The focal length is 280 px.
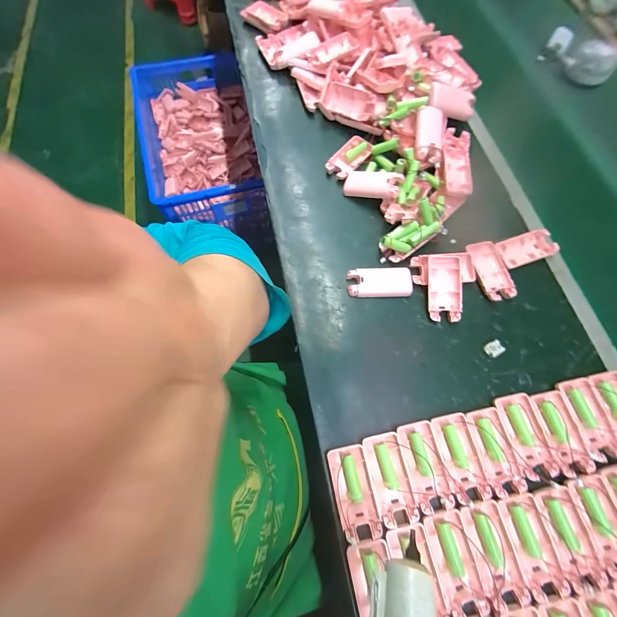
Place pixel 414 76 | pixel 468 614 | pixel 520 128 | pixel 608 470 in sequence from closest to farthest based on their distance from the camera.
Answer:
pixel 468 614
pixel 608 470
pixel 414 76
pixel 520 128

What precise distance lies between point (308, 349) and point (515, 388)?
28.5 cm

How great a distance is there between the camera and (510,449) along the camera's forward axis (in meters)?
0.341

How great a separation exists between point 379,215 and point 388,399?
29.1 centimetres

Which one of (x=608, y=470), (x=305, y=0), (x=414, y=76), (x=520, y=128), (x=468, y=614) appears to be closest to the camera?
(x=468, y=614)

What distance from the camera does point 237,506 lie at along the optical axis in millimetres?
254

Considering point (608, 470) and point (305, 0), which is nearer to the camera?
point (608, 470)

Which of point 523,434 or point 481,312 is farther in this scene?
point 481,312

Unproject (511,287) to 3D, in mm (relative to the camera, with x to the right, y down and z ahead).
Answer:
(299, -30, 413)

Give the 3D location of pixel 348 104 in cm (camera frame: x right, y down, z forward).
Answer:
(7.1, -36.5, 50.3)

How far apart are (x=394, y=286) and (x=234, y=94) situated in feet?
3.934

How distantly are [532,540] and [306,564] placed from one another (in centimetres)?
29.5

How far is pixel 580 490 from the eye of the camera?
0.334 metres

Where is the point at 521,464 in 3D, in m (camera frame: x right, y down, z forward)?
(0.253, 0.186, 0.334)

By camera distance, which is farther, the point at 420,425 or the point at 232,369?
the point at 232,369

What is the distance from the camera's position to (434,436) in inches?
13.70

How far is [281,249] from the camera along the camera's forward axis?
444 millimetres

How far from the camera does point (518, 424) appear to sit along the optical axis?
35.5cm

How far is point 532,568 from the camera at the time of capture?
0.314 metres

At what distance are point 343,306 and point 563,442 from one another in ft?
1.062

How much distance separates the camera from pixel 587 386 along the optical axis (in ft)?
1.194

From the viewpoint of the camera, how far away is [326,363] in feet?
1.272

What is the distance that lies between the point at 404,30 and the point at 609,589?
2.766 feet
